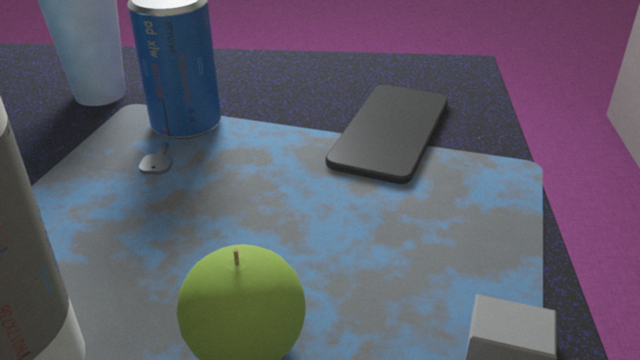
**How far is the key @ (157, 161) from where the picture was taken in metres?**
Roughly 0.523 meters from the viewpoint.

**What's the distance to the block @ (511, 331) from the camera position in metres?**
Somewhere near 0.346 meters.

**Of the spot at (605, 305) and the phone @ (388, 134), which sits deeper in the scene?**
Farther: the spot at (605, 305)

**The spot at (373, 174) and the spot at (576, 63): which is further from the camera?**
That's the spot at (576, 63).

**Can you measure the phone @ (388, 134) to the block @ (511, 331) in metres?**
Around 0.243 meters.

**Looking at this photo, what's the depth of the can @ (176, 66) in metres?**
Depth: 0.515 meters.

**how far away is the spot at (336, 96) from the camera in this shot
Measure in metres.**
About 0.629 meters.

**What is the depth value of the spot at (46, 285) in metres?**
0.309 meters or so.

